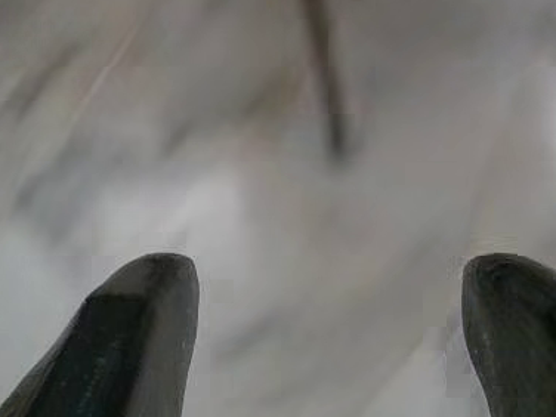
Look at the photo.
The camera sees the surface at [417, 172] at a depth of 82.3 cm.
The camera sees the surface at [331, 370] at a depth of 74.2 cm.
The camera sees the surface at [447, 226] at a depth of 79.8 cm.
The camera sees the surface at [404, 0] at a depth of 91.0 cm.
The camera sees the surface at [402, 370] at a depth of 72.7 cm.
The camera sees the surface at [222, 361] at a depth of 76.5 cm.
